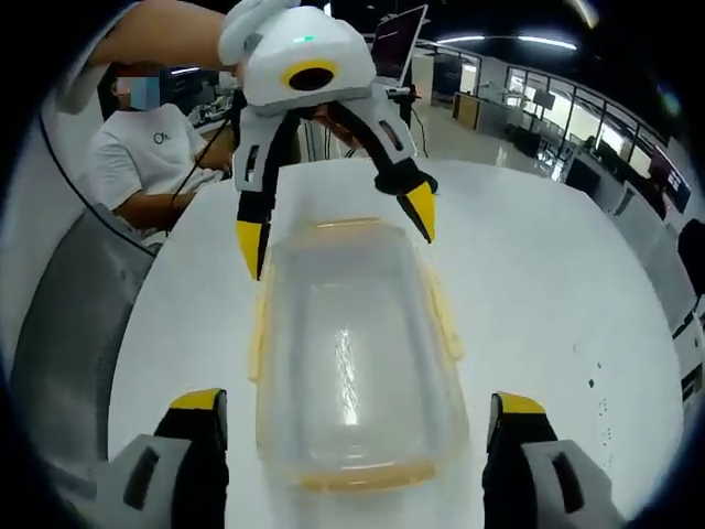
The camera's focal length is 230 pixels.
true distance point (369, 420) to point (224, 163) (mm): 898
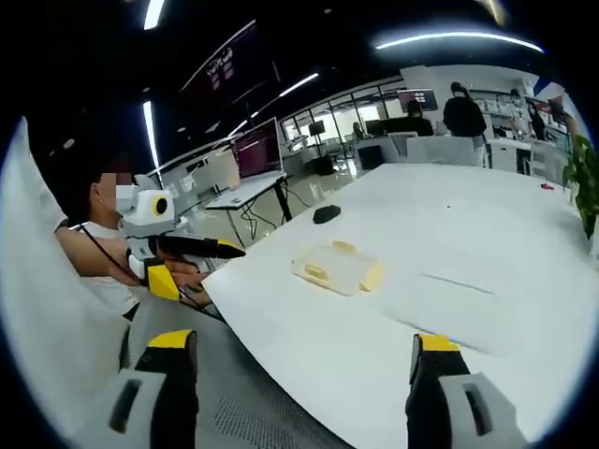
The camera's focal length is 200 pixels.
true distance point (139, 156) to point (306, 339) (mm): 5473
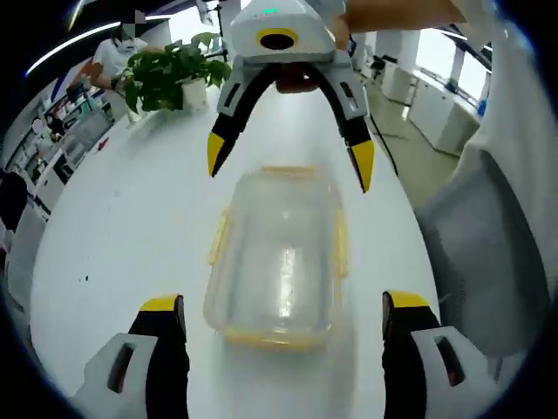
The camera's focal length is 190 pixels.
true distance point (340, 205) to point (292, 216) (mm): 72
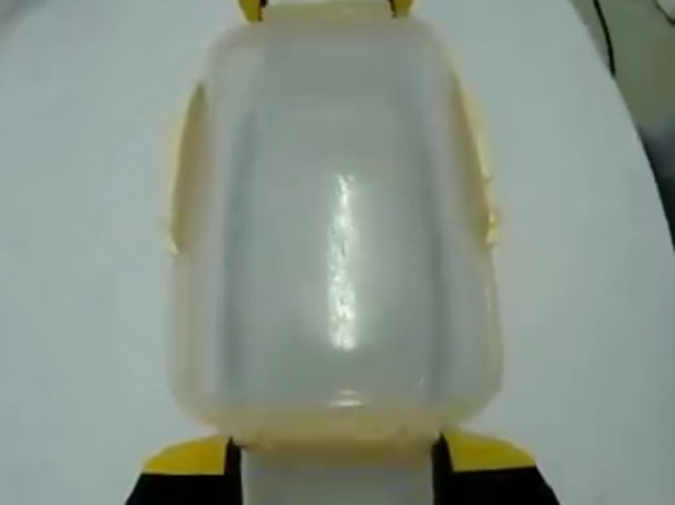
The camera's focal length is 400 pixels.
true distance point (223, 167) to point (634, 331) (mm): 261
